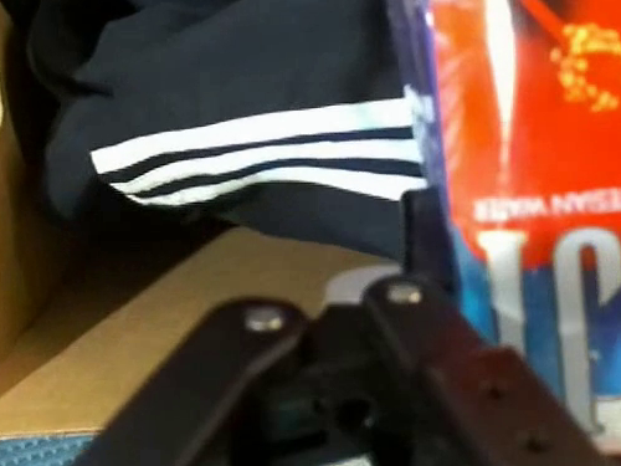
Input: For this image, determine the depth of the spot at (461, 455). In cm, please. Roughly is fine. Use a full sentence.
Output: The camera's distance to the spot at (461, 455) comes out to 9 centimetres.
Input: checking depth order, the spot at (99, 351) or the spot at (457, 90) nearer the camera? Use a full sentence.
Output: When the spot at (99, 351) and the spot at (457, 90) are compared by distance to the camera, the closer is the spot at (457, 90).
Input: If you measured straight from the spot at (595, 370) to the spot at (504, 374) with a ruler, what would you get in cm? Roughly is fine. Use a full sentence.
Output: The segment joining the spot at (595, 370) and the spot at (504, 374) has a length of 4 centimetres.
